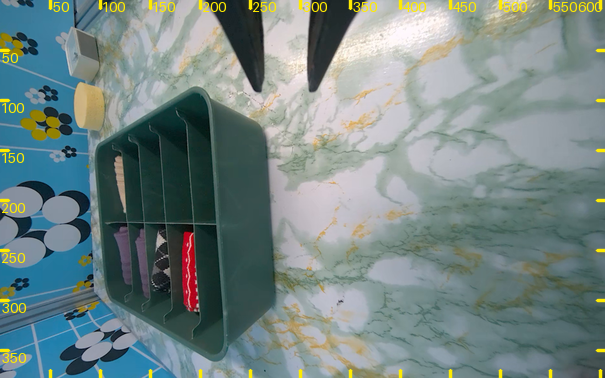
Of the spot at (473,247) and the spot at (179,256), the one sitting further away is the spot at (179,256).
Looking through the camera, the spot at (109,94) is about 19.8 inches away.
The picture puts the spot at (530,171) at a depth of 6.0 inches.
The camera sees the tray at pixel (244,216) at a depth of 8.2 inches.
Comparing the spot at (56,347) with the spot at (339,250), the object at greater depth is the spot at (56,347).
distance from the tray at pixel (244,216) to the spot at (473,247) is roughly 7.4 inches
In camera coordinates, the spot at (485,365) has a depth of 6.2 inches.
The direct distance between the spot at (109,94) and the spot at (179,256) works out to 19.3 inches.
